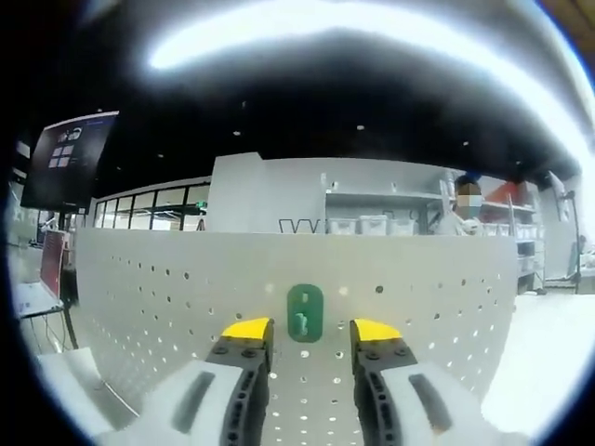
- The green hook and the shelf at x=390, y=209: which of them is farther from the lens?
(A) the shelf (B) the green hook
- (A) the shelf
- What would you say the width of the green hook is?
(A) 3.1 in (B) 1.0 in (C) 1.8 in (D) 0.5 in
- (B) 1.0 in
